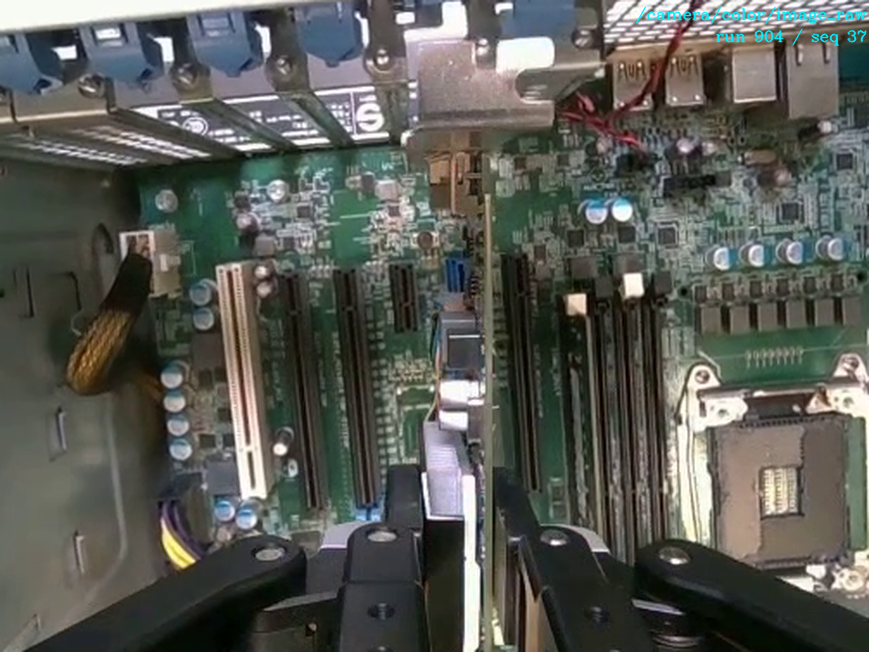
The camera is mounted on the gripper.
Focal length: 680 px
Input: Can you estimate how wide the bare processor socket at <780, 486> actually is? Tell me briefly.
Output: Width-wise, the bare processor socket at <780, 486> comes in at 1.9 inches.
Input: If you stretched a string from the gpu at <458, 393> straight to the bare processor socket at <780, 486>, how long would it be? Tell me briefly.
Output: Straight-line distance, the gpu at <458, 393> to the bare processor socket at <780, 486>: 7.1 inches.
